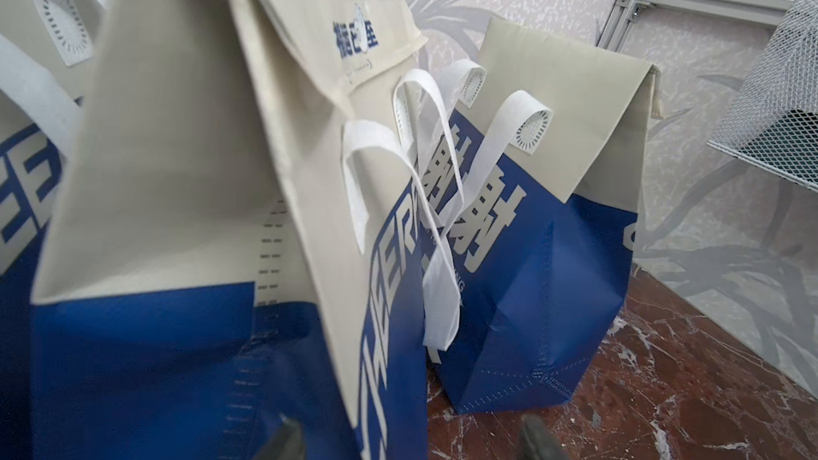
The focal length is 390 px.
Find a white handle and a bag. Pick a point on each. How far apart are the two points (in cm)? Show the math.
White handle: at (522, 106), depth ≈ 24.2 cm
Bag: at (541, 234), depth ≈ 23.6 cm
Difference in the image plane ≈ 7.6 cm
Depth difference = 24.2 - 23.6 = 0.6 cm
Total distance = √(difference in the image plane² + depth difference²) = √(7.6² + 0.6²) = 7.6 cm
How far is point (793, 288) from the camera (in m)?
0.547
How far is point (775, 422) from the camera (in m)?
0.410
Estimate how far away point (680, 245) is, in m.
0.669
